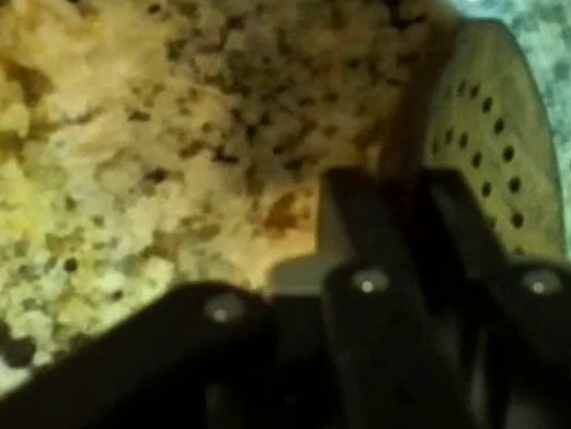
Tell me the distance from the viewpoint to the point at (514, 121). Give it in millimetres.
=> It's roughly 201 mm from the lens.
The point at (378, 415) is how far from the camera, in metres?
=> About 0.096 m from the camera.
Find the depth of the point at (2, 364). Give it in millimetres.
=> I'd say 214 mm.
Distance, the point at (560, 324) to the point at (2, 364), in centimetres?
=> ~13.1 cm
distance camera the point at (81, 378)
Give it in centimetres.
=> The point at (81, 378) sits about 10.7 cm away.
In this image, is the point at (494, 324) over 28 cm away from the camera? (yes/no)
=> No.
